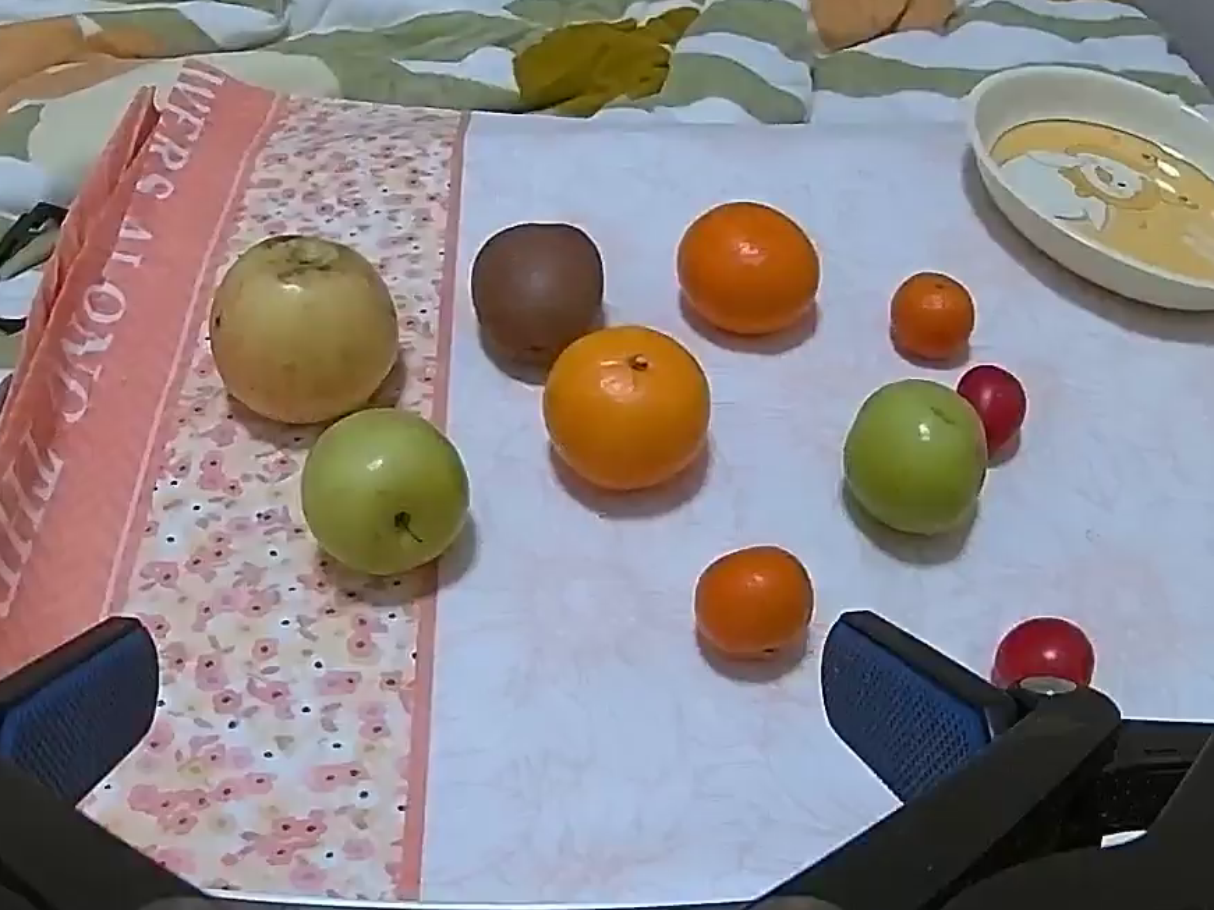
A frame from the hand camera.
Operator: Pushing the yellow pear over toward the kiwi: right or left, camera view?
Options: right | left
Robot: right
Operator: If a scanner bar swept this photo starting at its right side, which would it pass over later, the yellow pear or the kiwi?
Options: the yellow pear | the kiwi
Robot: the yellow pear
